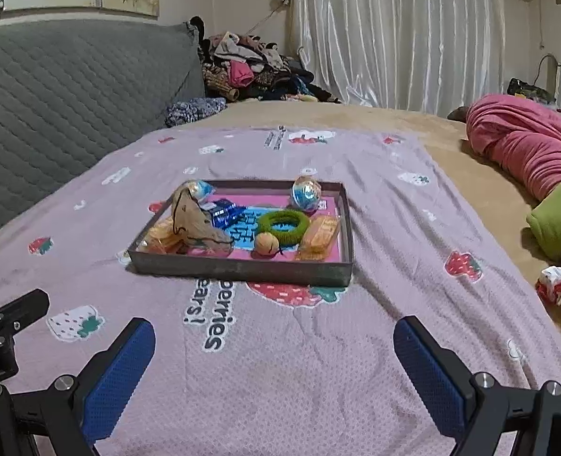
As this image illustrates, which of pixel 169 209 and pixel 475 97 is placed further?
pixel 475 97

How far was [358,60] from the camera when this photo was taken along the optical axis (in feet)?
7.093

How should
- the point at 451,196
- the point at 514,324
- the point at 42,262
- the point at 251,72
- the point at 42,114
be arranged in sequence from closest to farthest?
the point at 514,324 → the point at 42,262 → the point at 451,196 → the point at 42,114 → the point at 251,72

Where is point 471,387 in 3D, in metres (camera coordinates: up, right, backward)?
(-0.046, 0.056, -0.061)

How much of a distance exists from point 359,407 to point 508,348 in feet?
0.550

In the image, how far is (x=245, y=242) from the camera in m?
0.418

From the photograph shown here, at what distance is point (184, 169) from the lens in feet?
2.139

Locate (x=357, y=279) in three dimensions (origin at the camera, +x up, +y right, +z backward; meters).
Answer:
(-0.063, 0.095, -0.347)

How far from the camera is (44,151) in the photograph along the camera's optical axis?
24.21 inches

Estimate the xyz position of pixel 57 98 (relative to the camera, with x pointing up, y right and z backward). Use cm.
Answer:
(41.1, -69.2, -63.9)

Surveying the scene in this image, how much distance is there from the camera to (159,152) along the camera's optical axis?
2.531ft

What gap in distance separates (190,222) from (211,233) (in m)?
0.032

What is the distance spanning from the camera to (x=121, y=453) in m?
0.150

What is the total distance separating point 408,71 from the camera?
2186mm

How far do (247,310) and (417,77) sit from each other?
2739 mm

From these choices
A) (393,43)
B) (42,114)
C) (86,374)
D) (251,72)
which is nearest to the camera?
(86,374)

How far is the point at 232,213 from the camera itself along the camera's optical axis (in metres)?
0.457

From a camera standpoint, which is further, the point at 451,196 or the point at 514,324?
the point at 451,196

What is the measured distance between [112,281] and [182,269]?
10.4cm

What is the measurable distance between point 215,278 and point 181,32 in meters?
1.782

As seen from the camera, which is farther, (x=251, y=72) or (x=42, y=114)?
(x=251, y=72)

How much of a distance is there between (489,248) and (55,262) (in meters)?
0.702

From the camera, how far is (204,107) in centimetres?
130.4
